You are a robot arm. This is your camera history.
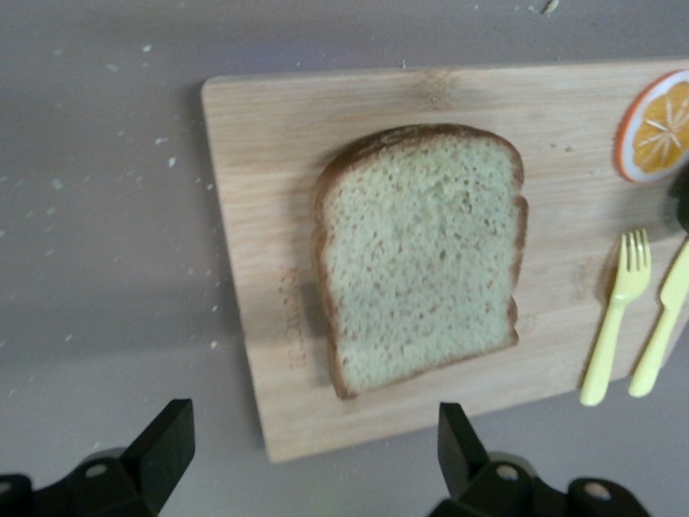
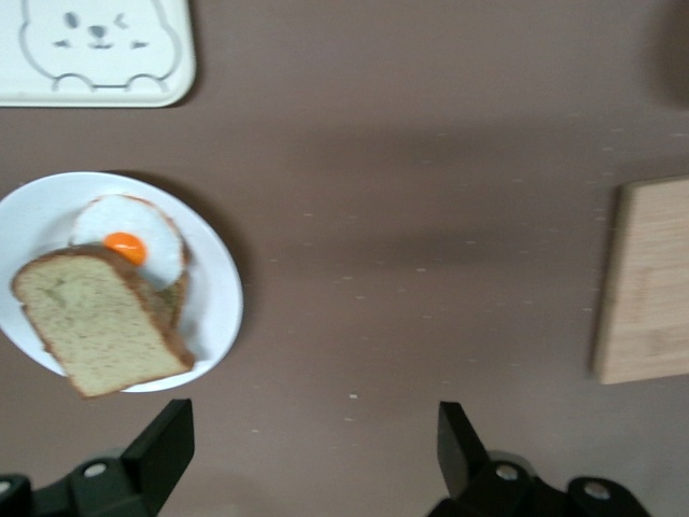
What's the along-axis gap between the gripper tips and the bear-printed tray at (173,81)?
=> The bear-printed tray at (173,81) is 194 mm ahead.
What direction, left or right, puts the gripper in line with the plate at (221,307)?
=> Looks like left.
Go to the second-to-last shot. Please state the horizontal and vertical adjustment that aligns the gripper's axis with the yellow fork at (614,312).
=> Move 195 mm right and 10 mm up to align with the yellow fork at (614,312).
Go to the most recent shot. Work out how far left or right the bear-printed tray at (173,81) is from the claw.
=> Close to 127 mm left.
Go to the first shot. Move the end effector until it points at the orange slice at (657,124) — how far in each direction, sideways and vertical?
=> About 174 mm right and 124 mm up.
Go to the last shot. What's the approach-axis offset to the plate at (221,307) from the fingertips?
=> Around 234 mm to go.
